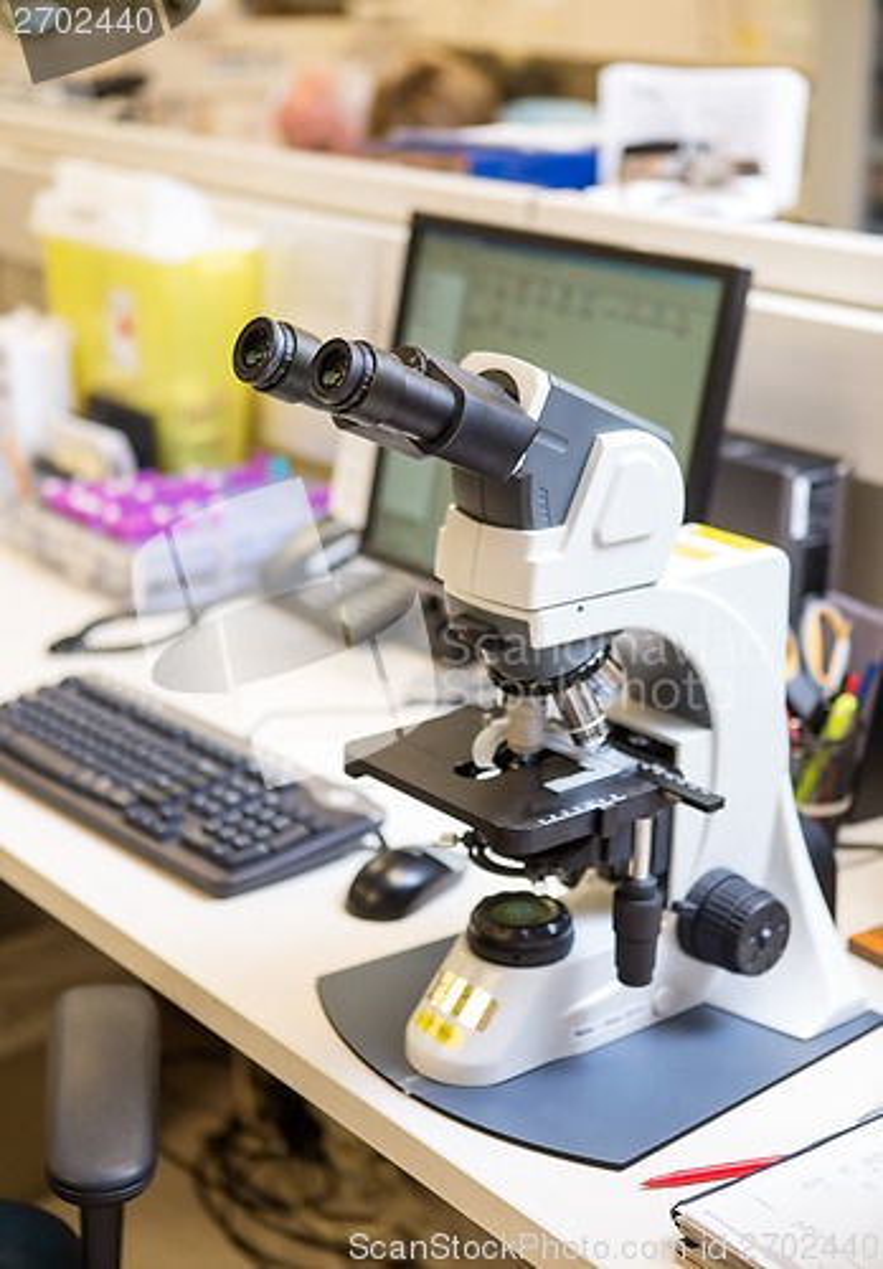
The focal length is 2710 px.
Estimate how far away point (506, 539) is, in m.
1.606
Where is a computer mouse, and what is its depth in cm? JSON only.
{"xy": [399, 881], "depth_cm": 189.2}
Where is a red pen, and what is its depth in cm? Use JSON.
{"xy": [709, 1173], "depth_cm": 162.7}
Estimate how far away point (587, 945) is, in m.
1.732
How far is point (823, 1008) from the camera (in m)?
1.764
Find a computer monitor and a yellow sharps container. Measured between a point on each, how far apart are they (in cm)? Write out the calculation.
Computer monitor: pixel (567, 336), depth: about 213.2 cm
Yellow sharps container: pixel (153, 303), depth: about 263.7 cm
Gap across the image: about 38.8 cm
Depth gap = 263.7 - 213.2 = 50.5 cm
Total distance = sqrt(gap across the image^2 + depth gap^2) = sqrt(38.8^2 + 50.5^2) = 63.7 cm
